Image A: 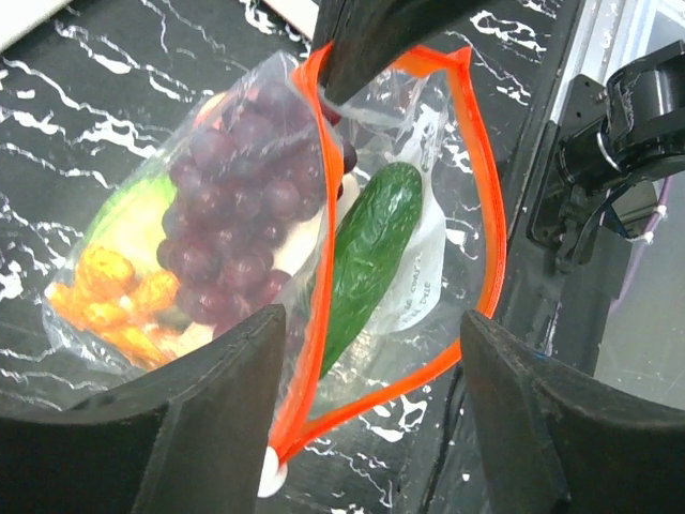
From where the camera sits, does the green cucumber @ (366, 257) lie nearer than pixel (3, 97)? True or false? True
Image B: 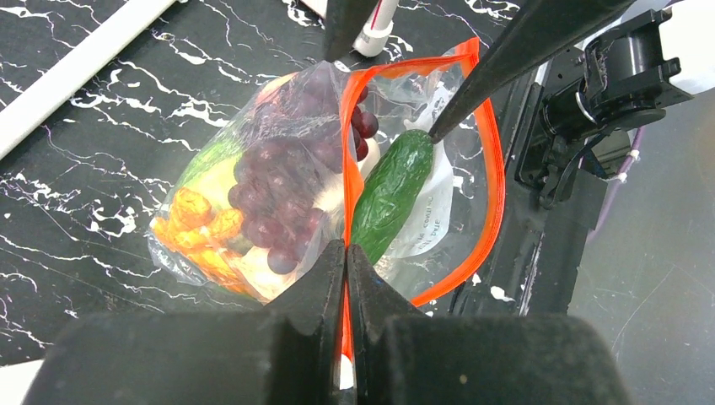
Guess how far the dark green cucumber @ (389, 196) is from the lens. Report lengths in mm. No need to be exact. 254 mm
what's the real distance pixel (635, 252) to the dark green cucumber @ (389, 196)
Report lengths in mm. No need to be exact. 371 mm
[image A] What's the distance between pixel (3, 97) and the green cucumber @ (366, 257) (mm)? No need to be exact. 304 mm
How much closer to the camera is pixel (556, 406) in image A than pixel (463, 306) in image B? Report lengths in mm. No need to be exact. 325 mm
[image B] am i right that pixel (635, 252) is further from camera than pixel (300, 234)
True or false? True
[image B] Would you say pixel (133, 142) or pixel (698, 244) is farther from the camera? Pixel (698, 244)
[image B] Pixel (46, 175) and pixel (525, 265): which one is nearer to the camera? Pixel (46, 175)
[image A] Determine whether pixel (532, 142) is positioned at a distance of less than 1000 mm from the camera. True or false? True
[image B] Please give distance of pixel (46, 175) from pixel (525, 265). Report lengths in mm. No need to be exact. 500 mm
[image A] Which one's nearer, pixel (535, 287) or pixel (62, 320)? Pixel (62, 320)
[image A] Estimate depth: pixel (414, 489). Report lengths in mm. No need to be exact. 366 mm
